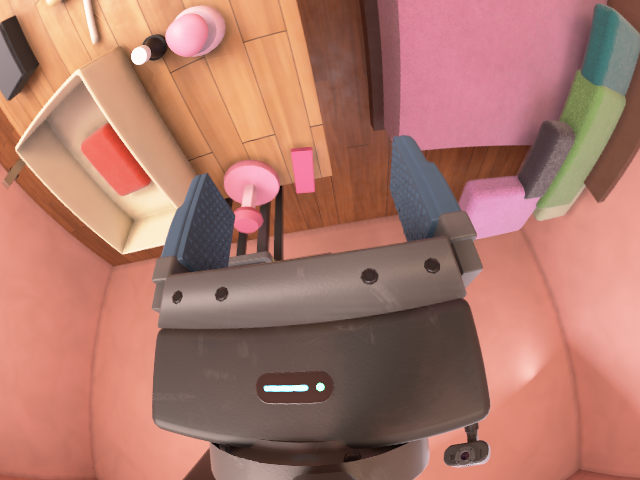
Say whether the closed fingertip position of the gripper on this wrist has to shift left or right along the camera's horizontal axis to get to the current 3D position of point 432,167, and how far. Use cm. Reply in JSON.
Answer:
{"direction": "right", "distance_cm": 5.5}

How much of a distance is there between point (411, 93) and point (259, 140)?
1.935ft

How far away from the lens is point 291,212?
1.84 meters

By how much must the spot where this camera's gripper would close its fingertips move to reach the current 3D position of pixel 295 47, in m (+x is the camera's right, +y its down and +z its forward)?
(-0.036, -0.318, 0.222)

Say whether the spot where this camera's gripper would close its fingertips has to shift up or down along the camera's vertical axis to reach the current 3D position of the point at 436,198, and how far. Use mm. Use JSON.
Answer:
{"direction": "down", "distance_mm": 18}

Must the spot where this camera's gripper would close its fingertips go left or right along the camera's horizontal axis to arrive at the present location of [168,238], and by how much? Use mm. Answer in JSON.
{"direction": "left", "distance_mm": 58}

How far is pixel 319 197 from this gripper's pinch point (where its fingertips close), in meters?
1.63

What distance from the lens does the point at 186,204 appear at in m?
0.10

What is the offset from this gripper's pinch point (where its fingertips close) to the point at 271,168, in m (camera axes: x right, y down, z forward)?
(-0.110, -0.143, 0.451)

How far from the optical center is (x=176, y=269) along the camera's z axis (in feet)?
0.28

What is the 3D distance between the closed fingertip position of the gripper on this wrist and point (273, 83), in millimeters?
401

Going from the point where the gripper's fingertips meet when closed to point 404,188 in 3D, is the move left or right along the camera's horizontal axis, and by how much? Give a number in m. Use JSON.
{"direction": "right", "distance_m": 0.047}

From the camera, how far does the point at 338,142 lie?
53.16 inches

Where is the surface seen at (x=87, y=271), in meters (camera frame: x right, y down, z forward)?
(-2.596, 0.352, 1.850)

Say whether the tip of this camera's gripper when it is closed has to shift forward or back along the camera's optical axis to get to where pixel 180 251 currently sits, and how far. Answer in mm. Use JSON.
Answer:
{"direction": "back", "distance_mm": 37}

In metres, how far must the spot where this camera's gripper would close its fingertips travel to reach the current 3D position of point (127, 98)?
0.46

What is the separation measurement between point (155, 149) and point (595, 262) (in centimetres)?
216.2

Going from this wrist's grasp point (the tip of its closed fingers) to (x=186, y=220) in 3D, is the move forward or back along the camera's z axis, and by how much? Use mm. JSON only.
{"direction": "back", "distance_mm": 28}

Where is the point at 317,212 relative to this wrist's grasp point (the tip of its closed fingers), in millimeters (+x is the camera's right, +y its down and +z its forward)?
(-10, -177, 1740)

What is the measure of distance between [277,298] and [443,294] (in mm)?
44
